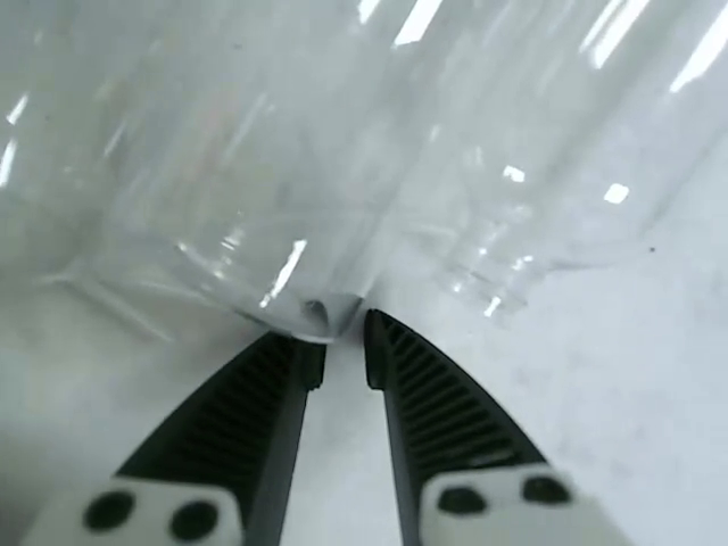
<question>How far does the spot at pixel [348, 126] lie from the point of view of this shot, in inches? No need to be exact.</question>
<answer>about 5 in</answer>
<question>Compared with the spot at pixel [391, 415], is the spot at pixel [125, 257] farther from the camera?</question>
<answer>yes</answer>
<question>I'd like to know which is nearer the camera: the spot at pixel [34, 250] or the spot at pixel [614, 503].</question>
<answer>the spot at pixel [34, 250]</answer>
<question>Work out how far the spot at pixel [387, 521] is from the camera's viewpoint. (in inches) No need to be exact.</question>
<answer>about 7 in</answer>
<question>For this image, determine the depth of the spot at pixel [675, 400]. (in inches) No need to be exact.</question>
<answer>about 7 in</answer>
